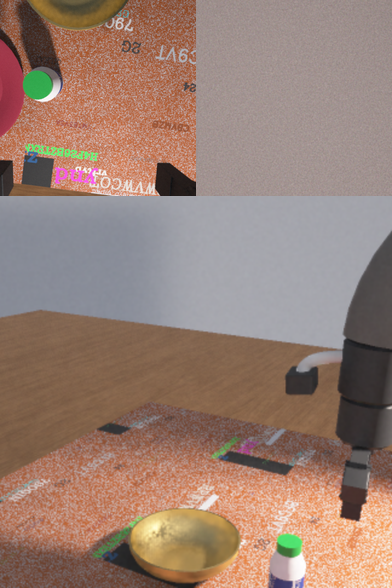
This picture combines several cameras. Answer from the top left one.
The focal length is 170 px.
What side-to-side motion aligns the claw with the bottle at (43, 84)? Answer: left: 40 millimeters
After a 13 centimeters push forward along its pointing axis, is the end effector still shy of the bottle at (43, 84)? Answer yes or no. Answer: no
